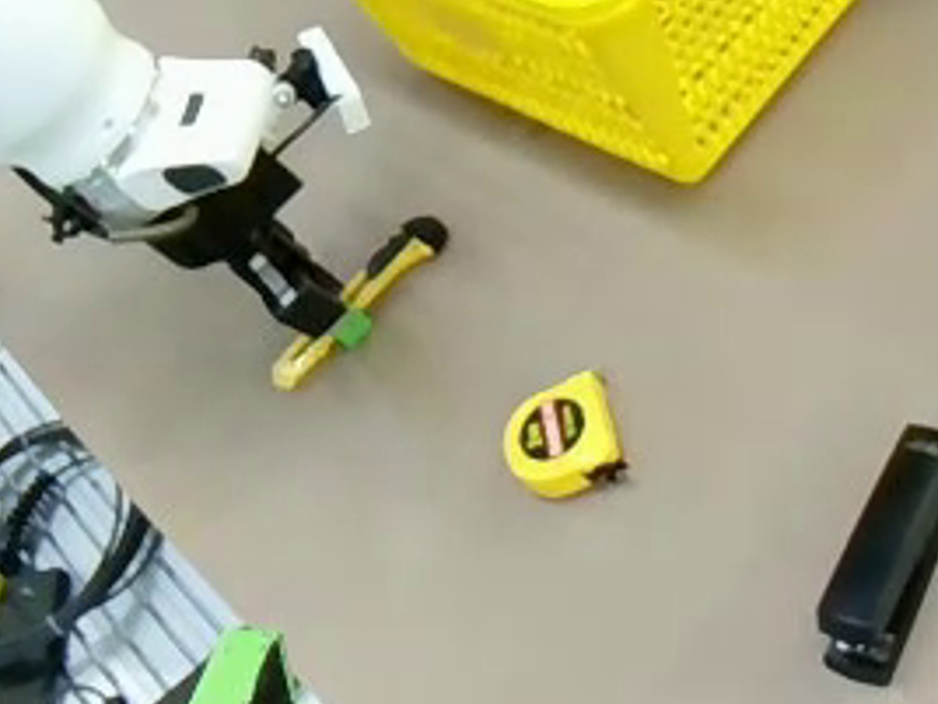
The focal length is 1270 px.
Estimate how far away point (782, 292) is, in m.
0.697
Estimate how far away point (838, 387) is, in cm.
65.1
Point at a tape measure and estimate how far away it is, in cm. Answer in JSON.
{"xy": [565, 450], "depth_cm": 65.6}
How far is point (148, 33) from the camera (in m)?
1.094
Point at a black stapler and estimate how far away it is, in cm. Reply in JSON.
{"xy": [869, 607], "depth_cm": 53.6}
